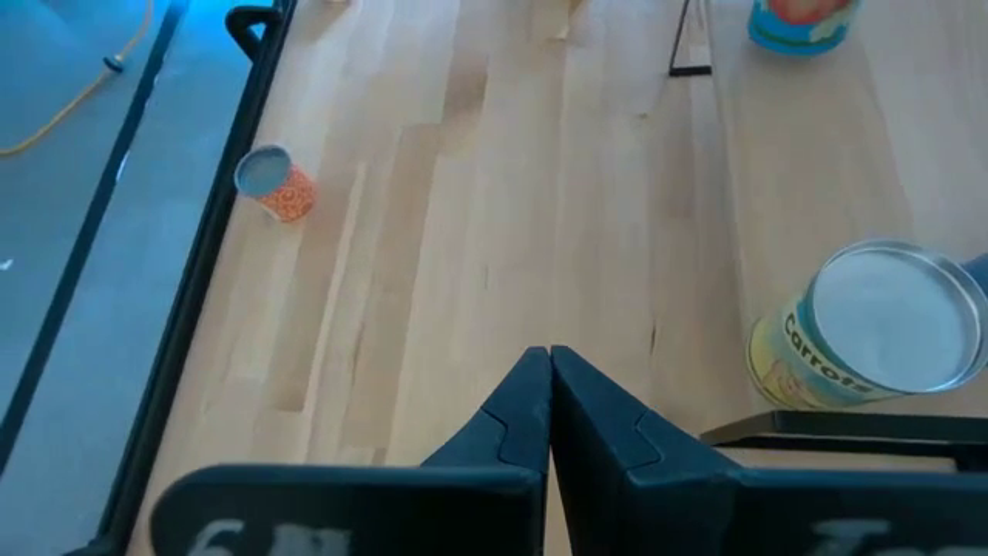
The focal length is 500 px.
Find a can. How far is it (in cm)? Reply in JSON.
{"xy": [872, 339], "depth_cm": 21.1}
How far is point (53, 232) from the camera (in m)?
1.807
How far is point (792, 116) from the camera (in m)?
0.356
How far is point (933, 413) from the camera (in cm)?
27.6
